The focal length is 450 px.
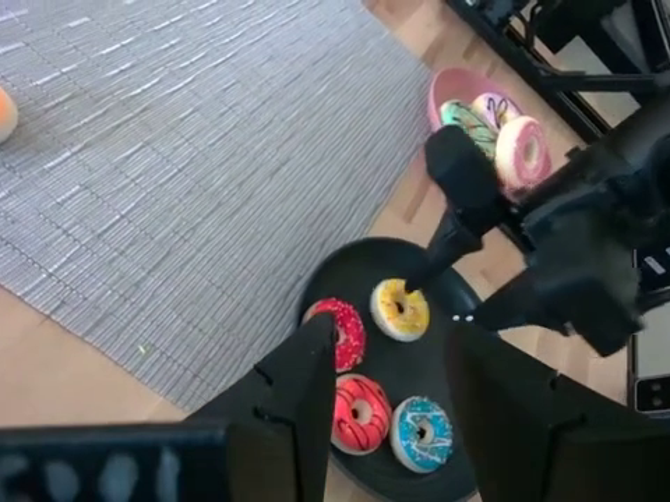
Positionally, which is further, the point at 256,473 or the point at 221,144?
the point at 221,144

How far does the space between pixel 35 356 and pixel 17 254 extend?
0.194 feet

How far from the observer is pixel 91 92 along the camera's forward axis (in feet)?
1.041

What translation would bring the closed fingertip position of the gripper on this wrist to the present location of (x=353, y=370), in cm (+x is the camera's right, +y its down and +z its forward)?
(-0.2, 6.4, 20.9)

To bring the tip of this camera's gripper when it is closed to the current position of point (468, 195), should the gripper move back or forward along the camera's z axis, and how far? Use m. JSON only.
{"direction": "forward", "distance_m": 0.158}

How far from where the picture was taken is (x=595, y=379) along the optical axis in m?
0.464

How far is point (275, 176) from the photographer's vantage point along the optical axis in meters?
0.364

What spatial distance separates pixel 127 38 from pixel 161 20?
3.7 cm

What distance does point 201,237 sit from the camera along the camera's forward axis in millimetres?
316

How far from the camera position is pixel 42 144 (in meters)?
0.289

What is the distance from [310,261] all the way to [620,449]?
306mm

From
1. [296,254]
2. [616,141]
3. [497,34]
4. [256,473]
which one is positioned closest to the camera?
[256,473]

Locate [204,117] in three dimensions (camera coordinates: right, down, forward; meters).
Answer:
(-0.100, -0.103, 0.354)

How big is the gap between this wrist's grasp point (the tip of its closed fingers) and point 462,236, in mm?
195

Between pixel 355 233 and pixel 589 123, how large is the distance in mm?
575

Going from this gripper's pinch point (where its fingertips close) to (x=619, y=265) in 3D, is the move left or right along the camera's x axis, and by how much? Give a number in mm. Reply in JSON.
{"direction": "right", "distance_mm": 134}

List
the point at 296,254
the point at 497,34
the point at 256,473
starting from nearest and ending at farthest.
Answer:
the point at 256,473, the point at 296,254, the point at 497,34

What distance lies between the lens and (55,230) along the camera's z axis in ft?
0.898

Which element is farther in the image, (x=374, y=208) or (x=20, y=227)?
(x=374, y=208)

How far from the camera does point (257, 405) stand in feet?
0.207

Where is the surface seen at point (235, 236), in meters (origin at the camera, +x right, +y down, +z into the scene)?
(-0.071, -0.010, 0.327)

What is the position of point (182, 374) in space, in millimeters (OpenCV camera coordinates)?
(-92, 75, 276)

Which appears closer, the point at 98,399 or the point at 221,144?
the point at 98,399

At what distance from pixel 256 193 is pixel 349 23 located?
0.856ft

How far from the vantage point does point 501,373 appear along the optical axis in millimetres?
76

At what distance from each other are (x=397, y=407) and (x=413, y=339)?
57 mm

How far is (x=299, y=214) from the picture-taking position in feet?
1.186
